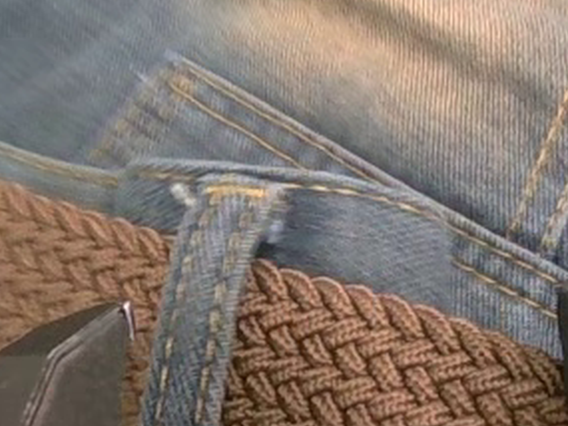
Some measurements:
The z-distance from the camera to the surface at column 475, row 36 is 141 mm.
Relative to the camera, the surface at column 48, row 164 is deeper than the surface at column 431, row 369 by 35 mm.
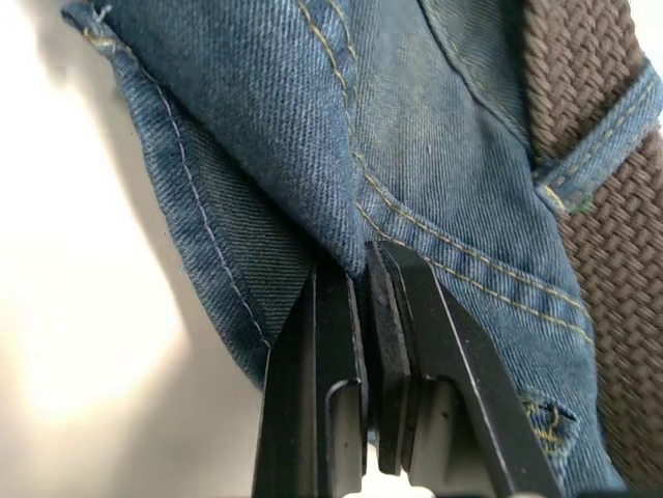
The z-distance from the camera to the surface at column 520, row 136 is 125 mm.
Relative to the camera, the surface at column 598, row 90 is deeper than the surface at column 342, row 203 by 44 mm.
